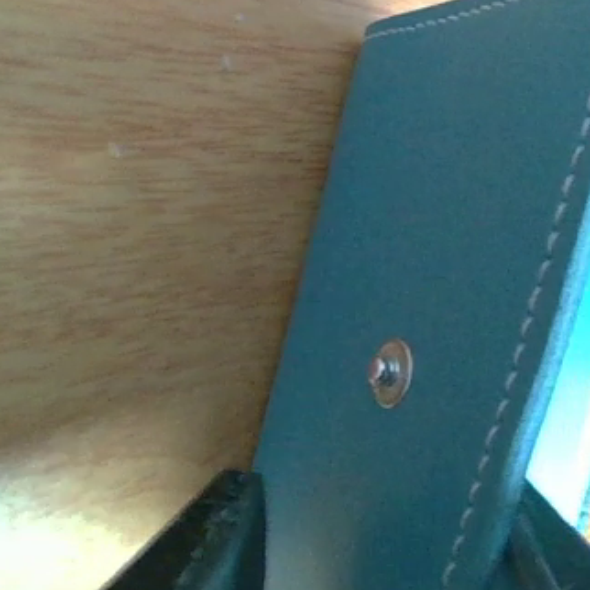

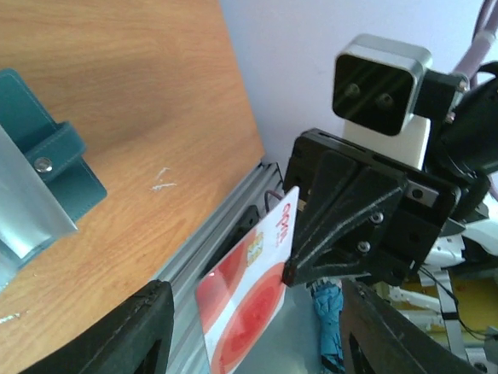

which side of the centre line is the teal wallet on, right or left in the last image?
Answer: left
